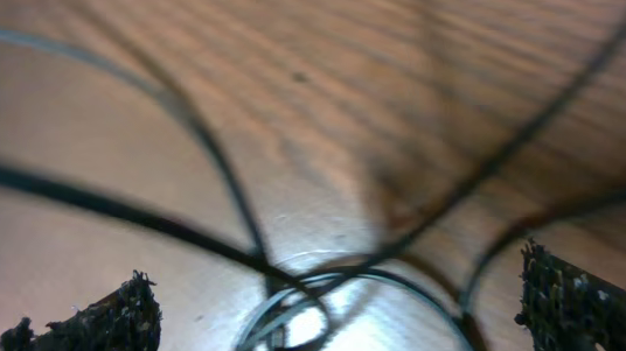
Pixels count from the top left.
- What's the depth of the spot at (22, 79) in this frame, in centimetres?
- 25.3 centimetres
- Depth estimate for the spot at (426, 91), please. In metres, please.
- 0.157 metres
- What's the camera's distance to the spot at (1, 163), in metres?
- 0.256 metres
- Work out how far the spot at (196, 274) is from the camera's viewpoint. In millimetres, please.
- 194 millimetres
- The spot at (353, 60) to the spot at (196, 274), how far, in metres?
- 0.130 metres
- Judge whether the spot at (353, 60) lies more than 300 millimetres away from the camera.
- No
